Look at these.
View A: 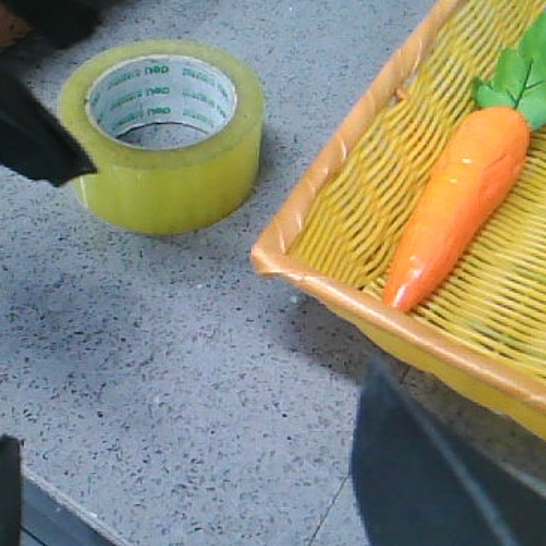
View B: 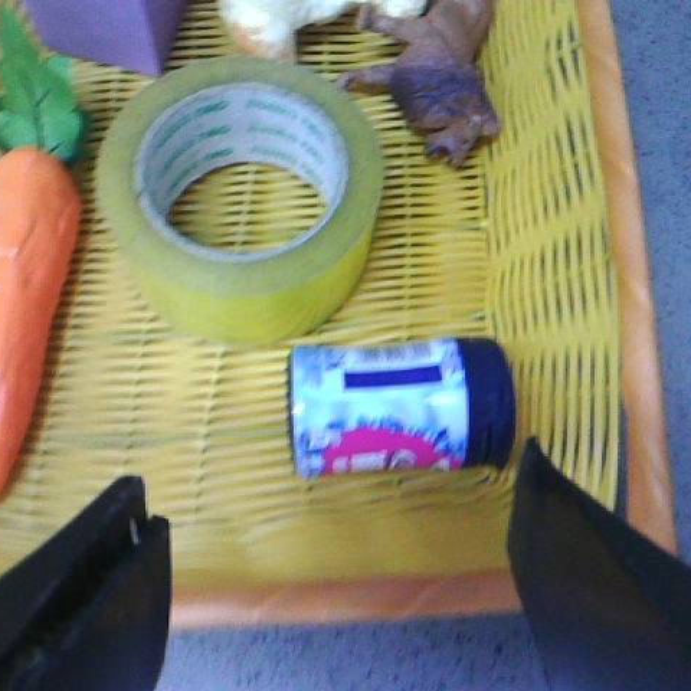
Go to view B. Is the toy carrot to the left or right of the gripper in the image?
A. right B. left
B
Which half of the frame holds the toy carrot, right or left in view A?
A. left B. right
B
